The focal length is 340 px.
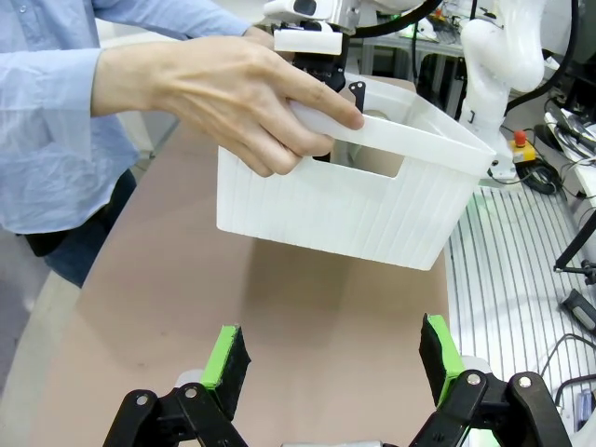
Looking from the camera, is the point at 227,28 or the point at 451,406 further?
the point at 227,28

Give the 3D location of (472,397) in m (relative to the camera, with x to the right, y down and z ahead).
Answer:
(0.047, 0.046, 0.076)

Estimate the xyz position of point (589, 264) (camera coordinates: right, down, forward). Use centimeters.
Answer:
(63.8, 7.6, 53.9)

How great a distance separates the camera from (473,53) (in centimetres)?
66.4

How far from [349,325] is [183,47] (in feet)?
1.298

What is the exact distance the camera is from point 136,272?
0.520 metres

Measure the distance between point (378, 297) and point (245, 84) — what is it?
37.6 centimetres

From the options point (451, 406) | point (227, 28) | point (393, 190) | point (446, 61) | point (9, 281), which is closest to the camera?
point (451, 406)

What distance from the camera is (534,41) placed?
0.509m

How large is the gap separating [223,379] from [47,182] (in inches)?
23.09

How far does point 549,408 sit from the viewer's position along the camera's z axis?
64mm

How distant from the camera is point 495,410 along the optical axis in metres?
0.079

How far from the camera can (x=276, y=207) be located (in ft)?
1.029

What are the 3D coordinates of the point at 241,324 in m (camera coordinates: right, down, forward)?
(-0.081, 0.135, 0.463)

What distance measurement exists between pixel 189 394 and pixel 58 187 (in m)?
0.597

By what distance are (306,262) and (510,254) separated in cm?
51.3

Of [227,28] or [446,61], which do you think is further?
[446,61]

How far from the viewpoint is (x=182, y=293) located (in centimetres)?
49.5

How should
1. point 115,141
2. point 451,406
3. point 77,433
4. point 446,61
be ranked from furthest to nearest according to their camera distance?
point 446,61
point 115,141
point 77,433
point 451,406

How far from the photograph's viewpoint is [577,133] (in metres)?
0.817

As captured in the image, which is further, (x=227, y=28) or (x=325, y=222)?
(x=227, y=28)

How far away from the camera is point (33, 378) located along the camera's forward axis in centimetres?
116.2

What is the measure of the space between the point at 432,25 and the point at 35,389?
10.261 ft
